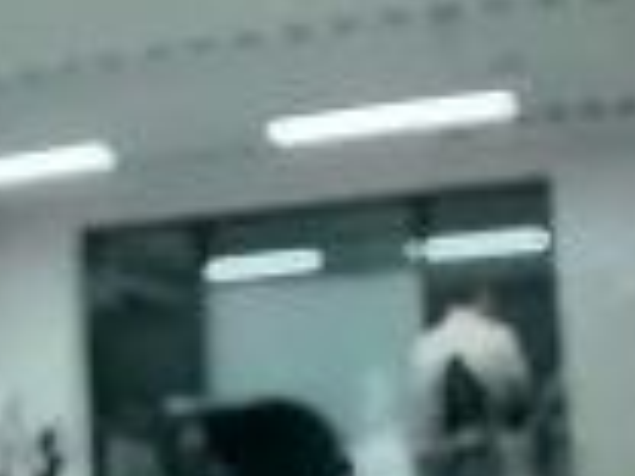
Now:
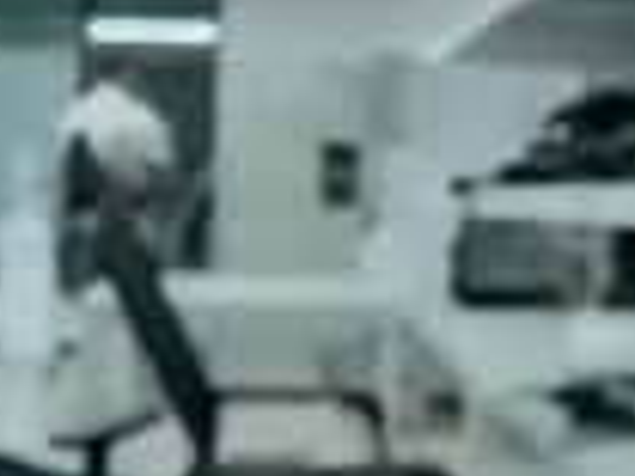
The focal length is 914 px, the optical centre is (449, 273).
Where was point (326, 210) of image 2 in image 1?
out of view
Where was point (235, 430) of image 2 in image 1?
out of view
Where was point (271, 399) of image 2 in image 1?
out of view
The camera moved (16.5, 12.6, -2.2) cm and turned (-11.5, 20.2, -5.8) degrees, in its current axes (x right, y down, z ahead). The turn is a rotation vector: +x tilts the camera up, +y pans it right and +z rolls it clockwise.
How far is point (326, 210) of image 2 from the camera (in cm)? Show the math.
In image 1: out of view, so can't triangulate
Depth by eye ≈ 532.2 cm
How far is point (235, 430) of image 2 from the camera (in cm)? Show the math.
In image 1: out of view, so can't triangulate
Depth by eye ≈ 167.0 cm
